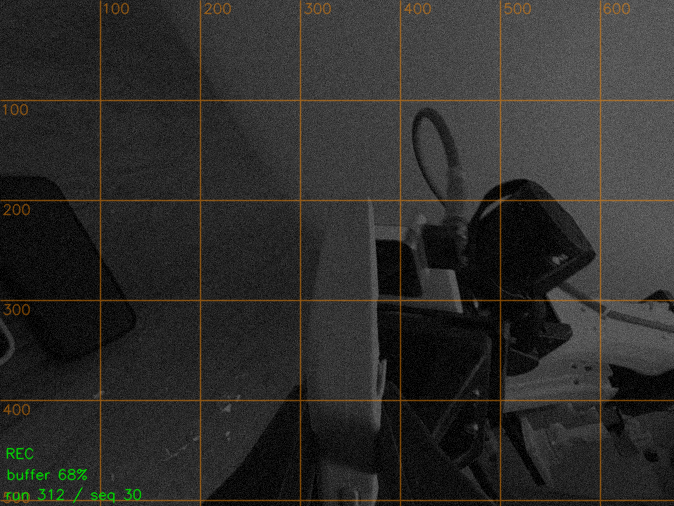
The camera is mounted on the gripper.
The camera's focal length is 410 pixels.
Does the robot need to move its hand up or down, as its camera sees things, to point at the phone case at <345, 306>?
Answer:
up
